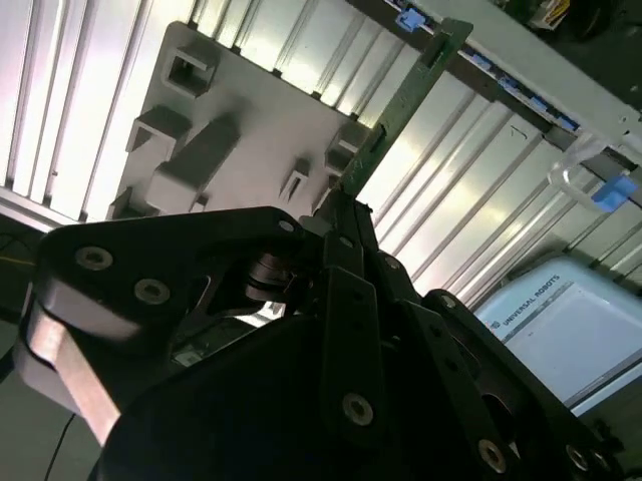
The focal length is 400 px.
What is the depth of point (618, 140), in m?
0.200
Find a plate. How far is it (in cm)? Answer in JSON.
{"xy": [252, 131], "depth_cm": 37.3}
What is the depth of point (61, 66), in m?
0.356
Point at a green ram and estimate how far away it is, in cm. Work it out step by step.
Location: (406, 95)
Edges: (347, 193), (461, 20)
Size in the image = sqrt((461 - 347)^2 + (193 - 20)^2) = 207 px
Actual size ≈ 8.3 cm
Depth = focal length * actual size / size in the image = 400 * 8.3 / 207 = 16.0 cm
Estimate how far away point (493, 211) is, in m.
0.413
